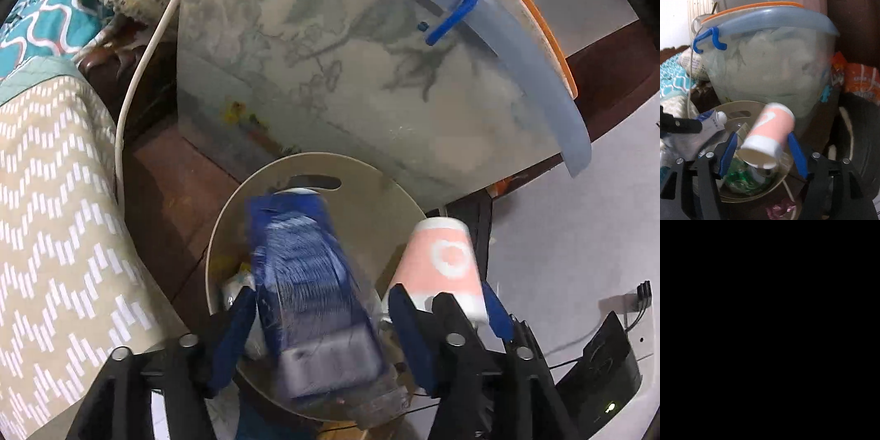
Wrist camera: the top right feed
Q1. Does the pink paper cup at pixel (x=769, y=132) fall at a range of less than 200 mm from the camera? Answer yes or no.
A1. Yes

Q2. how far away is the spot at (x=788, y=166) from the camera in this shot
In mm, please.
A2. 138 mm

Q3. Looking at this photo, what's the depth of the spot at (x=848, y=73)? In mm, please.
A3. 635 mm

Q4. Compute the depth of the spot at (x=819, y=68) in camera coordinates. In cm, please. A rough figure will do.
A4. 18 cm

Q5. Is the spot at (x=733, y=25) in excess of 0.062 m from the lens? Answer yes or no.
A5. Yes

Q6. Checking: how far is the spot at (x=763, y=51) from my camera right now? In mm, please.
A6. 165 mm

